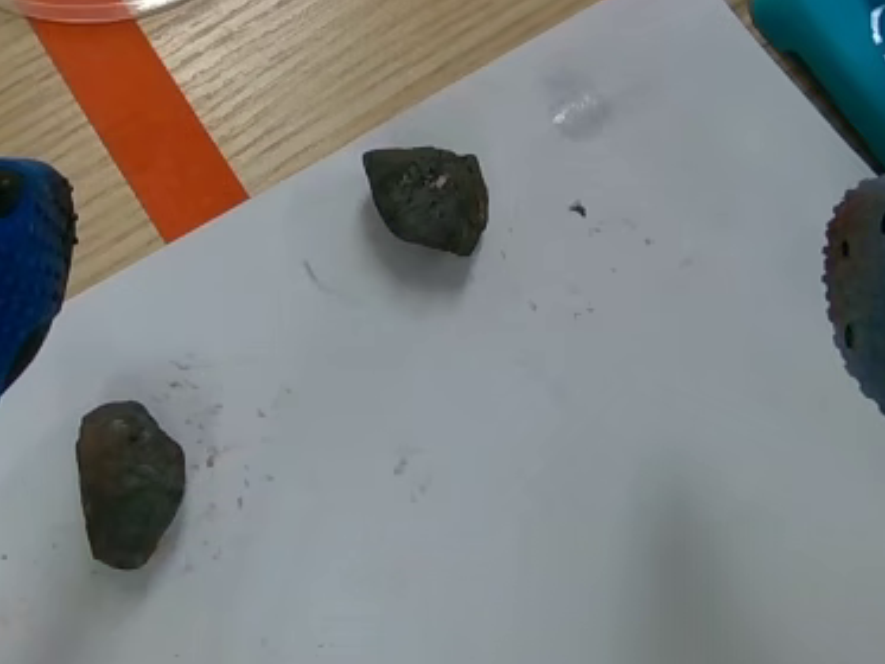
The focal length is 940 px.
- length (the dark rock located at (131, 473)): 2.8 cm
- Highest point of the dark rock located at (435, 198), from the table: 1.9 cm
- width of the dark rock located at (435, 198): 2.4 cm
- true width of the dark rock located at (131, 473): 1.8 cm
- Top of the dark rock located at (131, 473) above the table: 2.5 cm
